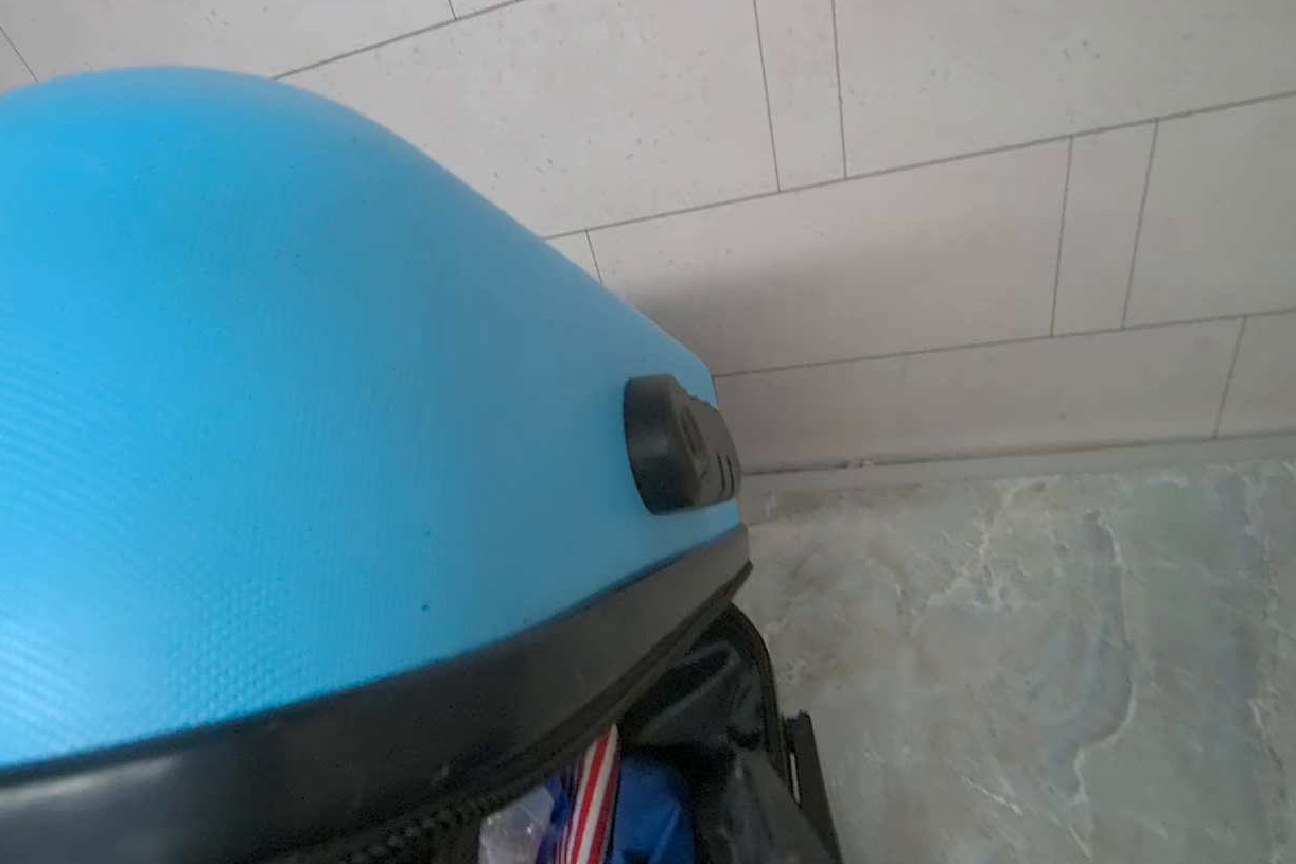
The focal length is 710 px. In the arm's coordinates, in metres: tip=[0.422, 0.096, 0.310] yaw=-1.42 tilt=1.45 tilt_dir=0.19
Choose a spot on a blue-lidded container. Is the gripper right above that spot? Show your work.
Blue-lidded container: pixel (175, 514)
Spot straight below the gripper: below the image
Error right in the image ≈ -0.025 m
Error up in the image ≈ 0.003 m
Image right, in the arm's axes = (cos(yaw), sin(yaw)) = (cos(-1.42), sin(-1.42)) = (0.150, -0.989)
Image up, in the arm's axes = (-sin(yaw), cos(yaw)) = (0.989, 0.150)
Move = error right · image right + error up · image up = -0.025 · (0.150, -0.989) + 0.003 · (0.989, 0.150) = (-0.001, 0.025) m
New position = tip + move = (0.422, 0.096) + (-0.001, 0.025) = (0.421, 0.121) m
Distance to move = √((-0.001)² + 0.025²) = 0.025 m
Lined up (within 0.02 m)? 0.025 ≥ 0.02, so no
